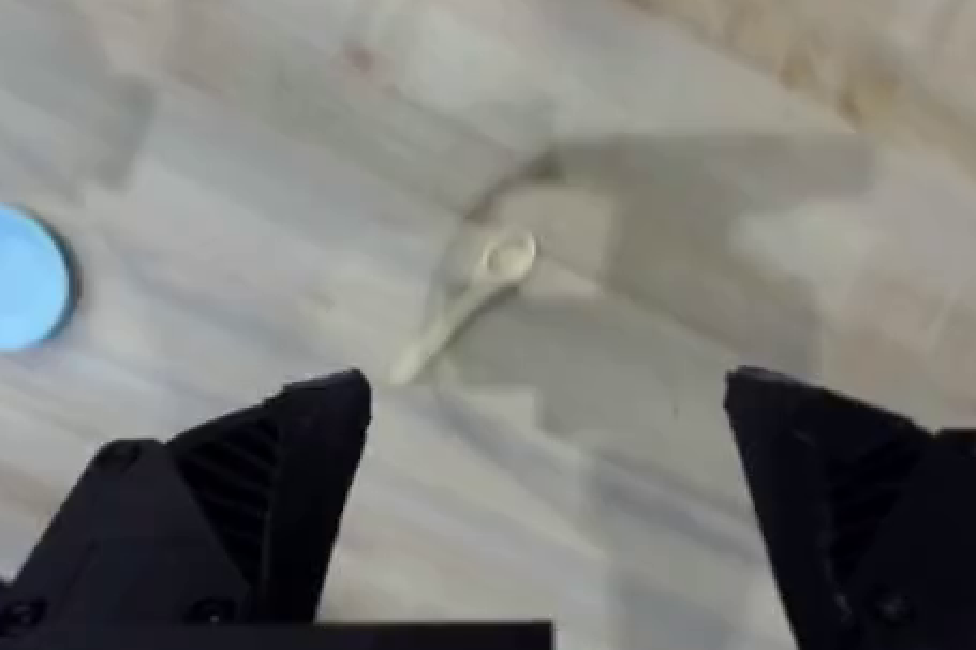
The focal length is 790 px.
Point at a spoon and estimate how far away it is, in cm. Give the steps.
Position in the image: (500, 271)
Opposite edges: (391, 377), (532, 236)
Span in pixels = sqrt((532 - 391)^2 + (377 - 236)^2) = 199 px
Physical span ≈ 11.0 cm
Distance from the camera = focal length * physical span / span in pixels = 790 * 11.0 / 199 = 43.7 cm
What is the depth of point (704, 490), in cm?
45.0
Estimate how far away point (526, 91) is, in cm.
40.4
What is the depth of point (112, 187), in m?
0.412
